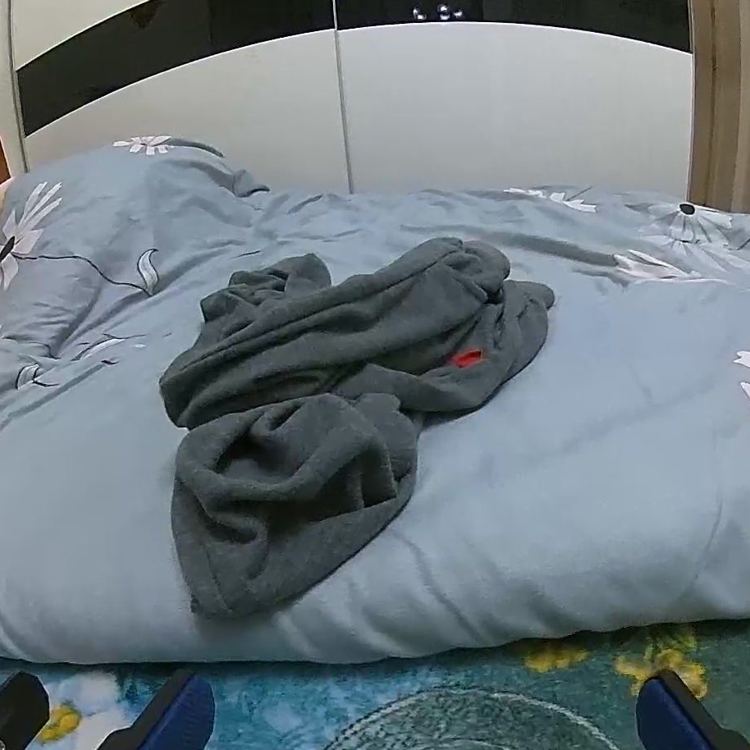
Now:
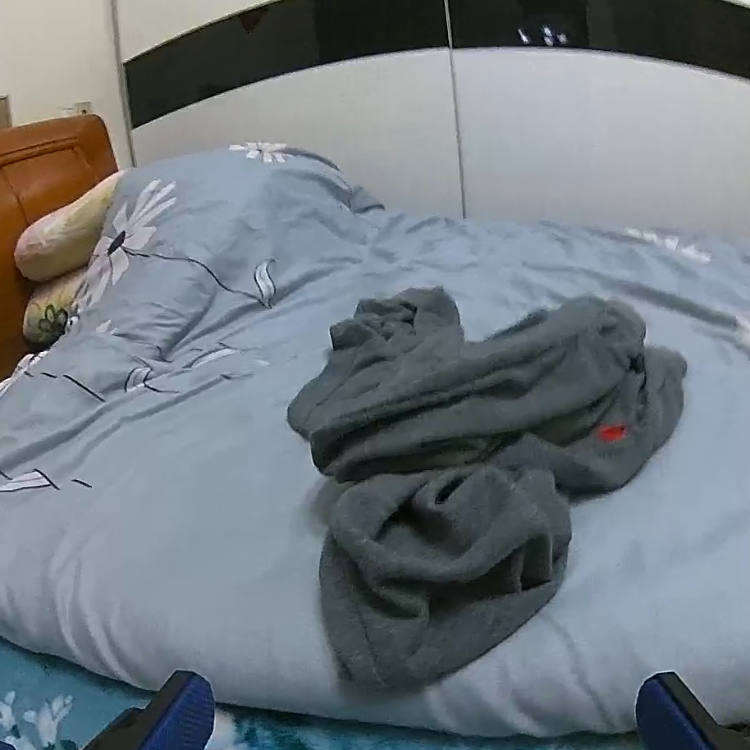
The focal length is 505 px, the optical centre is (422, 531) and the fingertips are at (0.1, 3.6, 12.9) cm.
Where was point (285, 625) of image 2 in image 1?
[146, 571]
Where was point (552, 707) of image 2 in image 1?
[408, 622]
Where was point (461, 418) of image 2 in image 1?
[298, 351]
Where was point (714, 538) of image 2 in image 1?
[575, 445]
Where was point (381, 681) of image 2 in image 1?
[228, 608]
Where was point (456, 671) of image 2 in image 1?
[304, 593]
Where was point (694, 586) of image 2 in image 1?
[552, 489]
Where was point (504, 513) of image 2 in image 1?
[333, 430]
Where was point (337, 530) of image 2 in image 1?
[179, 468]
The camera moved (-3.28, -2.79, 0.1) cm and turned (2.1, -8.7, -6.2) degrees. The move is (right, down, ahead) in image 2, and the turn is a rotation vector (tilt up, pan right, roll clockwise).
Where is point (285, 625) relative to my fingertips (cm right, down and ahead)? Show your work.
In image 1: (146, 571)
Lens distortion: large, but it has little effect on this depth
Without the rotation = (146, 571) rotated by (-2.1, 8.7, 6.2) degrees = (235, 562)
Disparity in y = 562 - 625 = -63 px
Pixels from centre = 562 - 531 = 31 px
Depth = (focal length * move down - pixels from centre * move ahead) / disparity = (505 * (-2.79) - 31 * 0.1) / (-63) = (-1408.95 - 3.1) / (-63) = -1412.05 / (-63) = 22.4 cm
Right of the camera: about -6.3 cm
Down from the camera: about 4.4 cm
From the fingertips = (right, down, depth) - fingertips = (-6.3, 4.4, 22.4) - (0.1, 3.6, 12.9) = (-6.4, 0.8, 9.5) cm
Between the fingers? no
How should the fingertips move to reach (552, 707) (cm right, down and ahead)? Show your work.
In image 1: (408, 622)
Lens distortion: too large to triangulate
Depth by eye: about 19.1 cm
Right of the camera: about 5.3 cm
Down from the camera: about 7.2 cm
From the fingertips = (right, down, depth) - fingertips = (5.3, 7.2, 19.1) - (0.1, 3.6, 12.9) = (5.2, 3.6, 6.2) cm
Between the fingers? no
